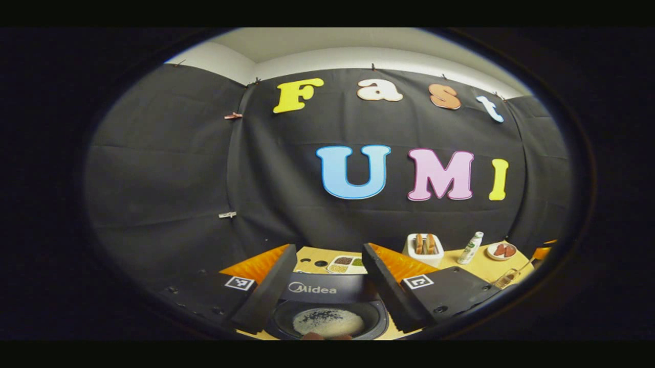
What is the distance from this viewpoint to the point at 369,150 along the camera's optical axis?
0.71 meters

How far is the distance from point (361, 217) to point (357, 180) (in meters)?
0.21

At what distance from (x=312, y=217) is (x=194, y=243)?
68.0cm

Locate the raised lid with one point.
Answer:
(327,289)

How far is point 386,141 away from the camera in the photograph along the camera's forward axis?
695 millimetres

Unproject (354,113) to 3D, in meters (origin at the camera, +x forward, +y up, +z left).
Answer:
(0.708, 0.396, -0.130)

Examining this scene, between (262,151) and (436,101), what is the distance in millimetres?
979

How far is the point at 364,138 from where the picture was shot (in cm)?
71.3

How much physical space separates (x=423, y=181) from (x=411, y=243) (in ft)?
1.11

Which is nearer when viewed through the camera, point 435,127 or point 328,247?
point 435,127

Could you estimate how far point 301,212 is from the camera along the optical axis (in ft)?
2.66

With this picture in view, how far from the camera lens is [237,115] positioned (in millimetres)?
808

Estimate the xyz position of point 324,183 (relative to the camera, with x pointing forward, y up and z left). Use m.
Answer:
(0.774, 0.012, 0.015)

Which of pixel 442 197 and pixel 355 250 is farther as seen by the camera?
pixel 355 250

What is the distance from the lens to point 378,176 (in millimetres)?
718

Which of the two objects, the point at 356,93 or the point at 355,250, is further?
the point at 355,250

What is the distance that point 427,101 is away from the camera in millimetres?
620

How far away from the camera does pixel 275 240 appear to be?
88.2 cm
